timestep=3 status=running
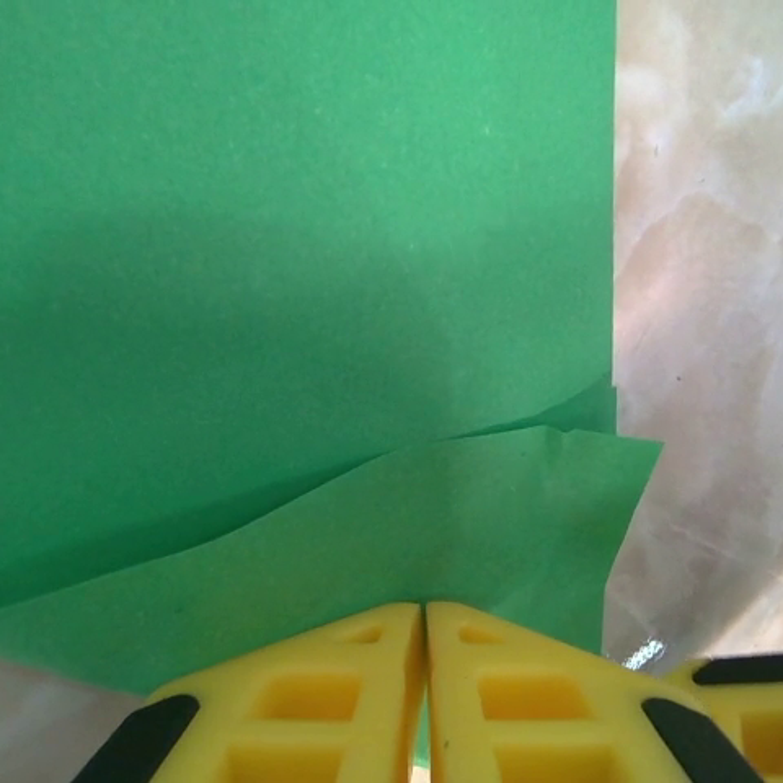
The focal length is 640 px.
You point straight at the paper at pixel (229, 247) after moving 2 cm left and 6 cm up.
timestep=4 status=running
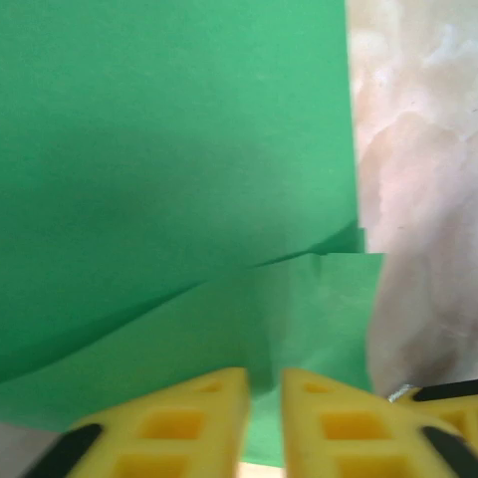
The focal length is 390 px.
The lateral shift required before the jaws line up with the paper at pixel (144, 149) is 2 cm left.
